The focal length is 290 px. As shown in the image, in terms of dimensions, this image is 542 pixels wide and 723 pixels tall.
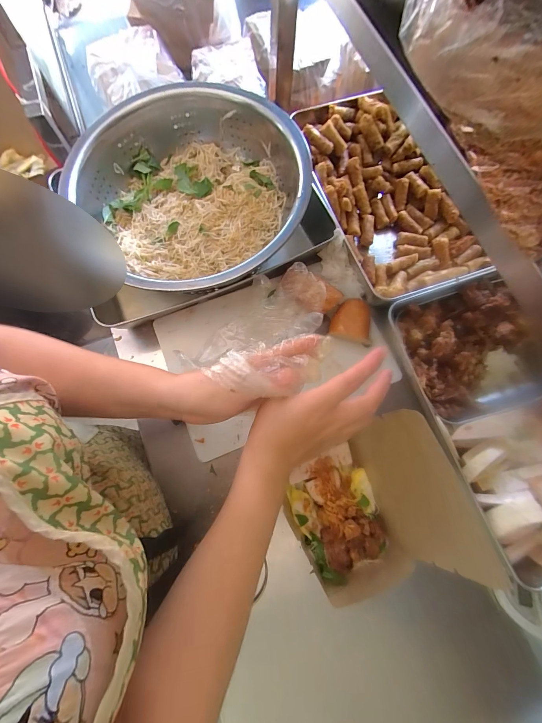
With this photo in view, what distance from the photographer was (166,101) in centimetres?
48.5

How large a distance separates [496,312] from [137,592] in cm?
57.0

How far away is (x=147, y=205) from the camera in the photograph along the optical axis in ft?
1.689

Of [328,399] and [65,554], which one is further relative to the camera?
[328,399]

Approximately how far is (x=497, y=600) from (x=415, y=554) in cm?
15.2

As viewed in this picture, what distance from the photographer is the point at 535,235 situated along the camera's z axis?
204mm

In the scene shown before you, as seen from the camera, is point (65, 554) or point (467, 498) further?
point (467, 498)

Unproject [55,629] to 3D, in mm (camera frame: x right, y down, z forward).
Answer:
(-108, 135, 148)

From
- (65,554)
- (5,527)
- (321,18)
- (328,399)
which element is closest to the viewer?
(5,527)

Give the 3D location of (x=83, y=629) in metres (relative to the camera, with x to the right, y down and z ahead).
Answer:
(-0.099, 0.142, 0.155)

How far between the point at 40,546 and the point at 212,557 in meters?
0.134

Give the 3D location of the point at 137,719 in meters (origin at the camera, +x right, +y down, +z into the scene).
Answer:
(-0.091, 0.243, 0.200)

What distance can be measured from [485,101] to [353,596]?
1.567 ft

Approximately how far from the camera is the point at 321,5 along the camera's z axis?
61.0 cm

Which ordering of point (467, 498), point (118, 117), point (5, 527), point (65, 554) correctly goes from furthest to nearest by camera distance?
point (118, 117)
point (467, 498)
point (65, 554)
point (5, 527)

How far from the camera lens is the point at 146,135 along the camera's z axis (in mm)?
518

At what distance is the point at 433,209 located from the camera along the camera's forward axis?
55.8cm

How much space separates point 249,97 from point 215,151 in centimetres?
10.5

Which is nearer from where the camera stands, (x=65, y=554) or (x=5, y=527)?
(x=5, y=527)

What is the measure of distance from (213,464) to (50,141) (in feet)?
1.929

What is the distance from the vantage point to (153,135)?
52.0cm

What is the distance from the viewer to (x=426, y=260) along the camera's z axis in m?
0.535

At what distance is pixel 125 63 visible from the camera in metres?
0.551
